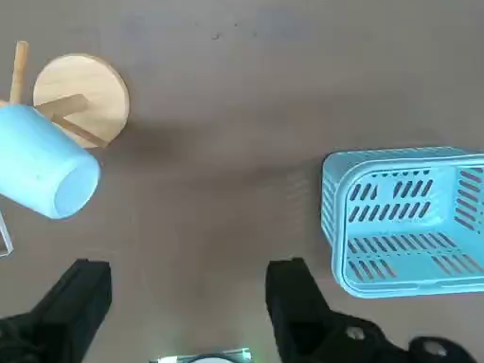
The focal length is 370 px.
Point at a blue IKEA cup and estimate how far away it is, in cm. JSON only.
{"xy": [16, 152], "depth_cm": 27.2}
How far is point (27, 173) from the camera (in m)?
0.269
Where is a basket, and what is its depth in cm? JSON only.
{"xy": [418, 220], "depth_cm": 65.5}
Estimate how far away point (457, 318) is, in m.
0.716
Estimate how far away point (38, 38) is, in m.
0.561
